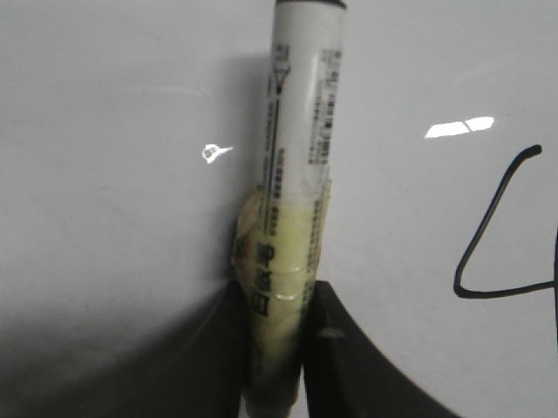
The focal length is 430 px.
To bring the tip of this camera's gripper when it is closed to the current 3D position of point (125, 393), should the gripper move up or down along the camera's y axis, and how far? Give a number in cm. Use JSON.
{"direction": "down", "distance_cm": 2.7}

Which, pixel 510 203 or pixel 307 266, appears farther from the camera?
pixel 510 203

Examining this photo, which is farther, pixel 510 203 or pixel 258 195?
pixel 510 203

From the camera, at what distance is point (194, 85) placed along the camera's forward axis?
119 mm

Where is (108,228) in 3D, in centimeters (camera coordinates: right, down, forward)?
(-4.8, 1.0, 12.1)

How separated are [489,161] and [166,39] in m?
0.106

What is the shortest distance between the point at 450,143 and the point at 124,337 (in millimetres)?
116

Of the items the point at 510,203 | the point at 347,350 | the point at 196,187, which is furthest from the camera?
the point at 510,203

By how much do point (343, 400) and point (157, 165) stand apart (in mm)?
80

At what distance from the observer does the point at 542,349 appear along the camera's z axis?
15.7cm

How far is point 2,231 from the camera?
0.392 ft

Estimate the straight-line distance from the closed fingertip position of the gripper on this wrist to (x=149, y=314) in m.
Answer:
0.039

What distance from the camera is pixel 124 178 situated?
119 millimetres

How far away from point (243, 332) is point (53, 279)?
0.216ft

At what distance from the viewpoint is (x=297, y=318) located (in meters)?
0.102

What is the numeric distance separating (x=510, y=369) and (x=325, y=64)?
0.445 feet

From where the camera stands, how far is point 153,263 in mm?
124

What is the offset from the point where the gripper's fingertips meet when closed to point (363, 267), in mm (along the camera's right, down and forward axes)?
(28, -8, 24)

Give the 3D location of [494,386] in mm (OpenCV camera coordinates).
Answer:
(78, 70, 157)

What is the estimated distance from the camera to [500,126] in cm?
13.9

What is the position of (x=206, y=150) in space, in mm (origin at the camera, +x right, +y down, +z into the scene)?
(-21, -12, 122)

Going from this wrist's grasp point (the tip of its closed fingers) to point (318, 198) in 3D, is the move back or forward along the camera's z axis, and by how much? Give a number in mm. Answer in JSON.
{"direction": "back", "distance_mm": 20}

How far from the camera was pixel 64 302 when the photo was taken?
0.122m

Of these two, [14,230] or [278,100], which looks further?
[14,230]

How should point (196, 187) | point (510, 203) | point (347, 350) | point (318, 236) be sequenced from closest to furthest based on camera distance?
point (347, 350)
point (318, 236)
point (196, 187)
point (510, 203)

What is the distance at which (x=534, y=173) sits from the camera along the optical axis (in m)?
0.144
